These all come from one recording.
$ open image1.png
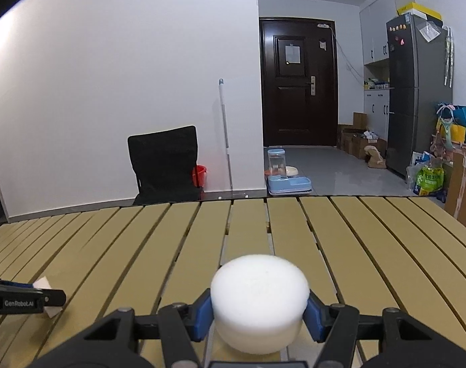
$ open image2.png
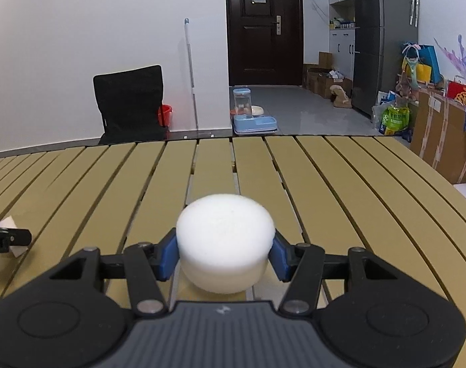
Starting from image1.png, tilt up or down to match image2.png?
Down
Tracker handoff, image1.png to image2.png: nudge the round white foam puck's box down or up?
Up
